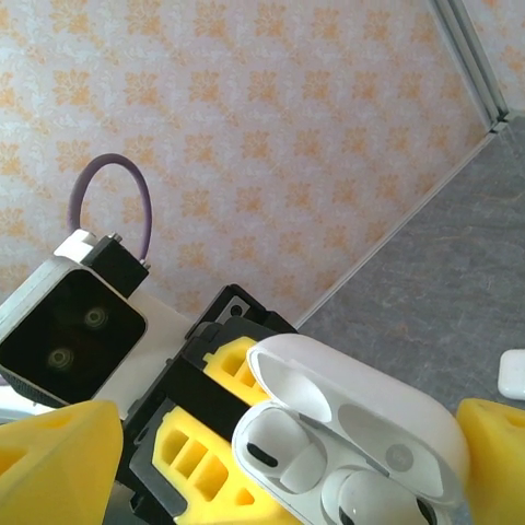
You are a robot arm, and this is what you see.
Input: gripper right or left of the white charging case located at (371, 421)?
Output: left
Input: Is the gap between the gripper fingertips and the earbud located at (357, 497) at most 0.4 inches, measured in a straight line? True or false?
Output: false
